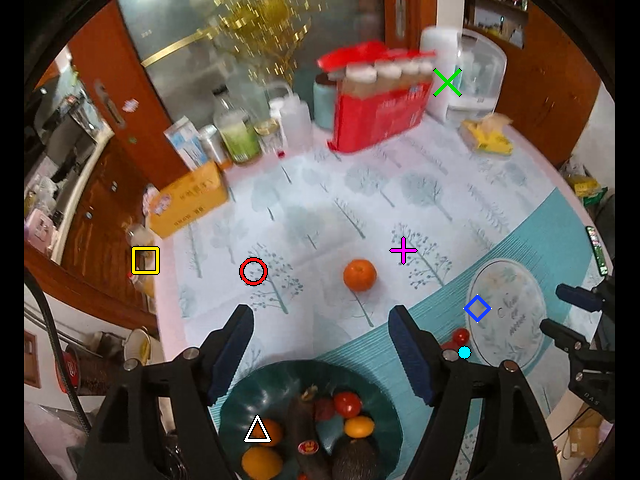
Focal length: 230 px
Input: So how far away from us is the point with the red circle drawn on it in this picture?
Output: approximately 35.2 centimeters
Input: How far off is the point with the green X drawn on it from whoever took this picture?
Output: approximately 37.5 centimeters
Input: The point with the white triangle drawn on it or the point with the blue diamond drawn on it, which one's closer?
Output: the point with the white triangle drawn on it
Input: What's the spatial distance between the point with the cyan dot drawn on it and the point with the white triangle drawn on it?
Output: approximately 30.1 centimeters
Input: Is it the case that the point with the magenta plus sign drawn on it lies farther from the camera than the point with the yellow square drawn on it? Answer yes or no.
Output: no
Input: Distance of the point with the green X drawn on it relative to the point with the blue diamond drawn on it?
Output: approximately 51.8 centimeters
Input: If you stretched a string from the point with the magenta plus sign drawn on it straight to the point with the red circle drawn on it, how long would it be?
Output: approximately 24.0 centimeters
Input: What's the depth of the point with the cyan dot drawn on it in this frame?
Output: approximately 25.5 centimeters
